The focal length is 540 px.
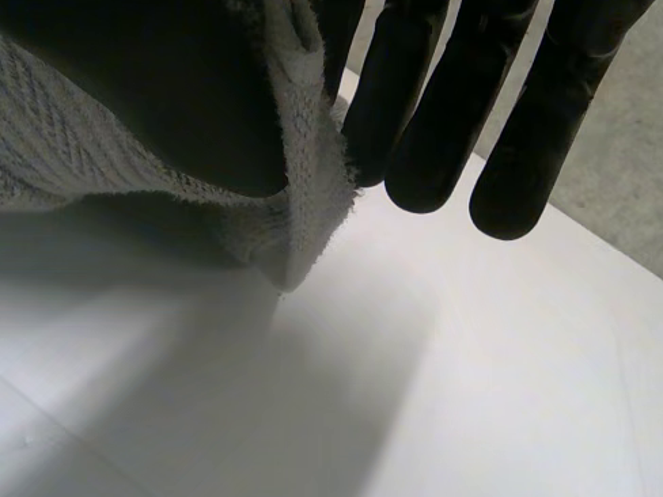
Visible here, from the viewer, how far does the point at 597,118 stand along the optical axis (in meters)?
0.558

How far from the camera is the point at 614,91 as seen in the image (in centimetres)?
54.2

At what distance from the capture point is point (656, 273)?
594 mm

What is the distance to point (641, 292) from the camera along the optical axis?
1.689ft

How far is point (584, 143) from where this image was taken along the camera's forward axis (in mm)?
572
